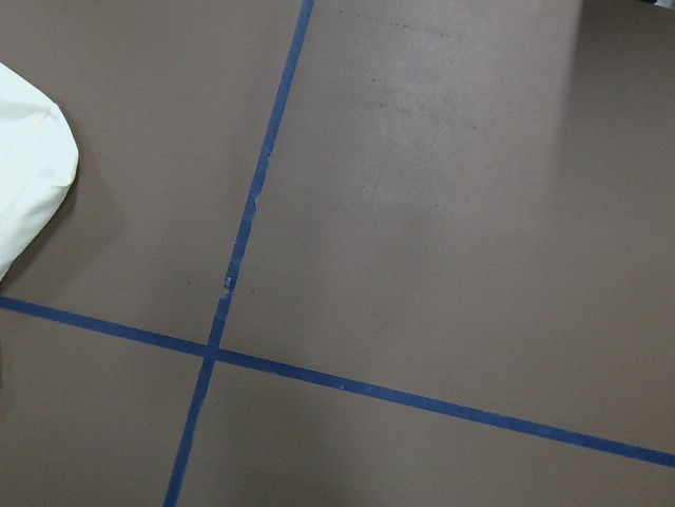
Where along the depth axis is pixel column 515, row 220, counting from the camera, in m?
0.421
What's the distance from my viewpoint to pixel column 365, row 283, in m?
0.412
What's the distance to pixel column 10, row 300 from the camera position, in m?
0.405
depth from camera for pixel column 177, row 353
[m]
0.401
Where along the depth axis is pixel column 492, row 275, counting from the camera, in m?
0.414
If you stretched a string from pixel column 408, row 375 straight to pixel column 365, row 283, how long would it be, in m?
0.083
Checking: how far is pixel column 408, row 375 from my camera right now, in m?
0.402
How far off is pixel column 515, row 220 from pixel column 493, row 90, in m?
0.119
